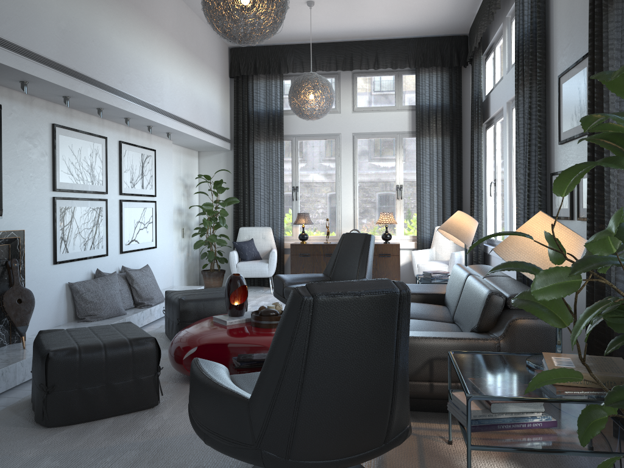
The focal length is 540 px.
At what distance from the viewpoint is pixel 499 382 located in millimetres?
1938

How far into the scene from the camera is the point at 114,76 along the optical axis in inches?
171

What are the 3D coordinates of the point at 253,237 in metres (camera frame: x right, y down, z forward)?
(-0.79, 0.33, 7.22)

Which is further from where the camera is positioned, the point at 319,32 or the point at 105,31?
the point at 319,32

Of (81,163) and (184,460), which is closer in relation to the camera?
(184,460)

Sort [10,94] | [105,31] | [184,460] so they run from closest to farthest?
[184,460]
[10,94]
[105,31]

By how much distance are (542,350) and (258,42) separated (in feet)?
7.49

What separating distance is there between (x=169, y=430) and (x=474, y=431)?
1427 mm

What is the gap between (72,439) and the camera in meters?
2.46

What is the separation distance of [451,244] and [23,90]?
16.6ft

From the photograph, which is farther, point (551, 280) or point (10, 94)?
point (10, 94)

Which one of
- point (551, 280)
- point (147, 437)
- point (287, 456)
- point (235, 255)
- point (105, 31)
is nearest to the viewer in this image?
point (551, 280)

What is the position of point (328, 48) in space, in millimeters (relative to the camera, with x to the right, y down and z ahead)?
(216, -2189, 7211)

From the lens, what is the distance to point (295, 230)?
745 cm

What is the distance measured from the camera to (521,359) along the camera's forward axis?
223 centimetres

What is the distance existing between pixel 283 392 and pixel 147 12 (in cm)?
434

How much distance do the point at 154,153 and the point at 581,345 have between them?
453cm

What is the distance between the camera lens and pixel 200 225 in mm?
7646

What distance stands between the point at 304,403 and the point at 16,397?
2214 millimetres

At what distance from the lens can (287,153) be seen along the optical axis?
24.6ft

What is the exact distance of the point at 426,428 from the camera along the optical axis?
2521 millimetres

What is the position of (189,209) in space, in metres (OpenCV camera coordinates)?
(-1.66, -0.04, 7.29)

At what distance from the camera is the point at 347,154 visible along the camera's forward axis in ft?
24.1
